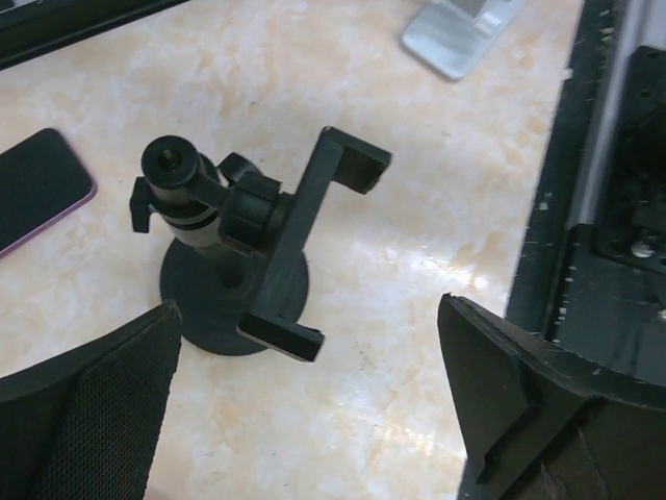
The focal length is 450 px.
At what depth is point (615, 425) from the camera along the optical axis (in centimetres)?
6.7

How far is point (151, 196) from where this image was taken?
0.156 meters

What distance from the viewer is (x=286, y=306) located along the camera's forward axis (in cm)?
33.5

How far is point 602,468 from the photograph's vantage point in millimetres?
70

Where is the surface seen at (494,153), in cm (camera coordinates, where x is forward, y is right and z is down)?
(38.5, 13.6, -8.1)

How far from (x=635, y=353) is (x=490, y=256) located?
130 millimetres

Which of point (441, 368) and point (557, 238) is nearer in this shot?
point (441, 368)

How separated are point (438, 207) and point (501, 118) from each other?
101 millimetres

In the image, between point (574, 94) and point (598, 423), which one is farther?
point (574, 94)

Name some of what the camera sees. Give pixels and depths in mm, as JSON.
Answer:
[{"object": "table", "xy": [387, 250], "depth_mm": 360}]

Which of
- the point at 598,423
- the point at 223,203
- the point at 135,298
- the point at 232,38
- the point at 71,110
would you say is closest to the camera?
the point at 598,423

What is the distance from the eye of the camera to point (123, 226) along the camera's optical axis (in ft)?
1.142

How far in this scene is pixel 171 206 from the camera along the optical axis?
0.514 feet

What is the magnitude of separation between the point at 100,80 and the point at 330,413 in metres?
0.332

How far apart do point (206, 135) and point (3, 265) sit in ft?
0.613

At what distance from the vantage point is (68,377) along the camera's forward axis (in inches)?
3.11

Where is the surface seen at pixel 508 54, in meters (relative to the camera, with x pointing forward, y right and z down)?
(0.407, 0.157, -0.175)

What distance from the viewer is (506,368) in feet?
0.331
